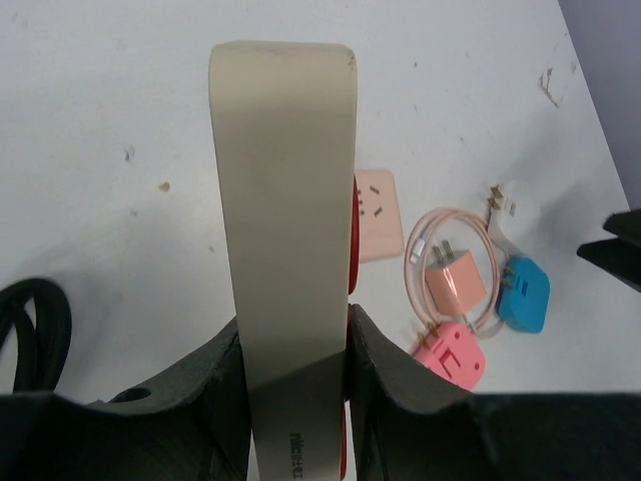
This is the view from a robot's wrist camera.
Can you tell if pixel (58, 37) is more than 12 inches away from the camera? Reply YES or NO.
NO.
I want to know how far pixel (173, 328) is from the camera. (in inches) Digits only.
9.2
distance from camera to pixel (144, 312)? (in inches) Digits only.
8.9
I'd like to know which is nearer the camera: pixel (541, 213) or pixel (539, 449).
pixel (539, 449)
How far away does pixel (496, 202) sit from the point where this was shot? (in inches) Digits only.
14.5
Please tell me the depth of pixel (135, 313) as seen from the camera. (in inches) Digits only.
8.8
